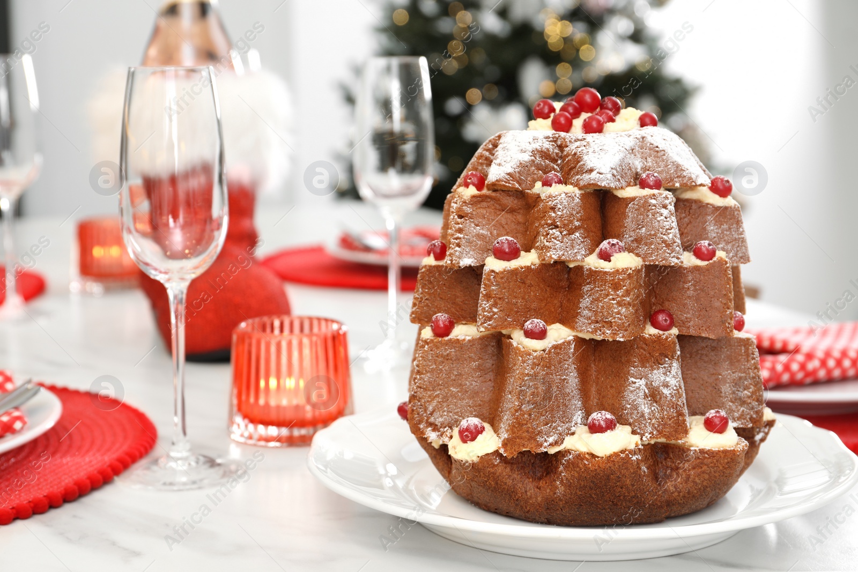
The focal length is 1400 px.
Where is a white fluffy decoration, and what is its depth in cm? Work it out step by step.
Location: (239, 124)
Edges: (90, 117), (289, 130)
Size in pixels = √((289 − 90)² + (130 − 117)²) = 199 px
Real size ≈ 15.9 cm
Distance = focal length × real size / size in pixels = 1400 × 15.9 / 199 = 111.9 cm
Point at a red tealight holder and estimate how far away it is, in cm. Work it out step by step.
Location: (287, 379)
Edges: (253, 443), (320, 319)
Size in pixels = √((320 − 253)² + (443 − 319)²) = 141 px
Real size ≈ 8.4 cm
Distance = focal length × real size / size in pixels = 1400 × 8.4 / 141 = 83.4 cm
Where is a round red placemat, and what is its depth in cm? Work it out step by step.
Location: (331, 270)
Edges: (263, 260), (415, 282)
Size in pixels = √((415 − 263)² + (282 − 260)²) = 154 px
Real size ≈ 15.2 cm
Distance = focal length × real size / size in pixels = 1400 × 15.2 / 154 = 138.2 cm
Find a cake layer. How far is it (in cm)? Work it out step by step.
Location: (596, 482)
Edges: (451, 484), (737, 480)
Size in pixels = √((737 − 451)² + (484 − 480)²) = 286 px
Real size ≈ 13.8 cm
Distance = focal length × real size / size in pixels = 1400 × 13.8 / 286 = 67.6 cm
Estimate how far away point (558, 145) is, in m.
0.713
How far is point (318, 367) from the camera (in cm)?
84.4
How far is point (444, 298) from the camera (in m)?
0.720
